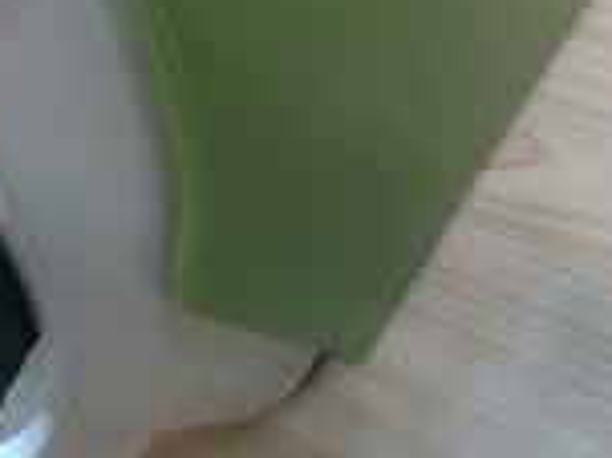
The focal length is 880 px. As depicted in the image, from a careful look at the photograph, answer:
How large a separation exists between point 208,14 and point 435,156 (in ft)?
0.273

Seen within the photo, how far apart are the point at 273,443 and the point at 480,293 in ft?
0.165

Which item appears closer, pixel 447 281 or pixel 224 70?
pixel 224 70

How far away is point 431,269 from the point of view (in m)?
0.184

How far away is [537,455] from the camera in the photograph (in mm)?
159

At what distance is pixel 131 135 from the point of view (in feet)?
0.291

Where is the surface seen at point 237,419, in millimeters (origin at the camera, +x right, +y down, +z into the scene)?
(-12, 32, 156)

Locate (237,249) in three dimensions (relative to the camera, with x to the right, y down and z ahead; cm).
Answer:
(-0.9, 0.2, 11.4)

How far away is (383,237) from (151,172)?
0.068 m

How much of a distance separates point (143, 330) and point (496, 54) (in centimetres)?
10.3

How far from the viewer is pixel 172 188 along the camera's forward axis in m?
0.105

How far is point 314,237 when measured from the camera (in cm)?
13.3

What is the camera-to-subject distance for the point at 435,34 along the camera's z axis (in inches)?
5.68

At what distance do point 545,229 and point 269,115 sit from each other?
3.74 inches

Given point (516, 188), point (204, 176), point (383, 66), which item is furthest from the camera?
point (516, 188)

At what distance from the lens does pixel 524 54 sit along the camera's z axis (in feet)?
0.626

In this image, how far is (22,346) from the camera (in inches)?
3.48

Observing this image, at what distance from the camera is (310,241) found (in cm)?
13.2

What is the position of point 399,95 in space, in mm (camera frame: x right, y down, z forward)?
(15, -22, 140)

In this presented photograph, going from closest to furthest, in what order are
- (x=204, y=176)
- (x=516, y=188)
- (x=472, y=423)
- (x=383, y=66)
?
(x=204, y=176) → (x=383, y=66) → (x=472, y=423) → (x=516, y=188)

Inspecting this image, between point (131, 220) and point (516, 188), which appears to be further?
point (516, 188)

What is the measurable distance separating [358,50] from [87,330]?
0.180 feet
